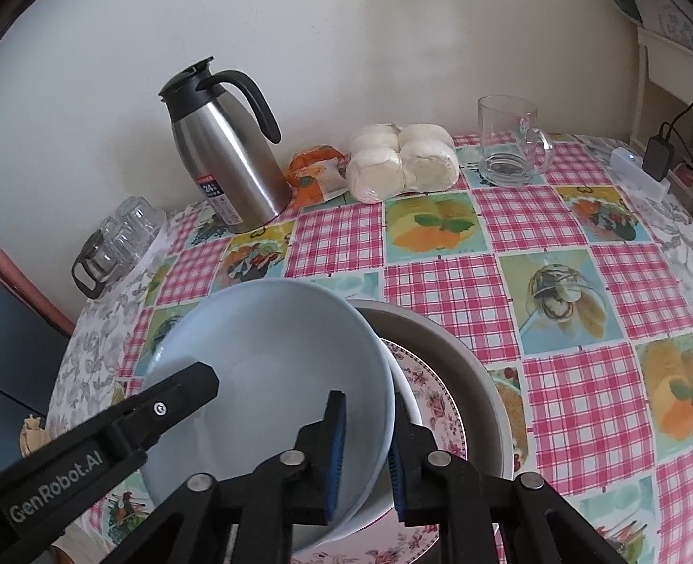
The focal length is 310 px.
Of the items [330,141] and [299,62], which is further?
[330,141]

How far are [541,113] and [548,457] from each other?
0.596 m

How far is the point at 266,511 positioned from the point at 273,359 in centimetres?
9.3

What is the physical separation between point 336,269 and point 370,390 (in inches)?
10.23

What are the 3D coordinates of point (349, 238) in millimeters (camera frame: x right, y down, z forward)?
(3, -55, 380)

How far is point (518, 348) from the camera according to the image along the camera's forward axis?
234mm

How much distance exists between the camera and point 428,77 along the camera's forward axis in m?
0.444

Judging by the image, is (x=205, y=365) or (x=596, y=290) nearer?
(x=205, y=365)

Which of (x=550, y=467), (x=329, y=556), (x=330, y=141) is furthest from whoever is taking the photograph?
(x=330, y=141)

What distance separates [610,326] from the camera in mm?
210

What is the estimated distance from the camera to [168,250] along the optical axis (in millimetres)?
542

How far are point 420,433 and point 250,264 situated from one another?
370 millimetres

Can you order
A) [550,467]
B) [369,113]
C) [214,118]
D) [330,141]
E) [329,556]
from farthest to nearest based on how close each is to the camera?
[330,141], [369,113], [214,118], [550,467], [329,556]

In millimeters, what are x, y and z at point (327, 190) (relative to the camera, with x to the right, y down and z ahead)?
(-28, -133, 428)

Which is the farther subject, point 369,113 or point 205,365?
point 369,113

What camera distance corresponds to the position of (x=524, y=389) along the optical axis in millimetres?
210

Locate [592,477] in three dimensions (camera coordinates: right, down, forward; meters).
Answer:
(0.194, 0.146, 0.141)

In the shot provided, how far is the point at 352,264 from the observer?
354 millimetres

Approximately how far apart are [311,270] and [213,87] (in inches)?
11.70

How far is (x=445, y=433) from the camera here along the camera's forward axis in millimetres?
173

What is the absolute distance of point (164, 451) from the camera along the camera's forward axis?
0.105 metres

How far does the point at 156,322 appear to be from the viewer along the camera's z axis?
16.14 inches

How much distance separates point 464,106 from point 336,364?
0.557m
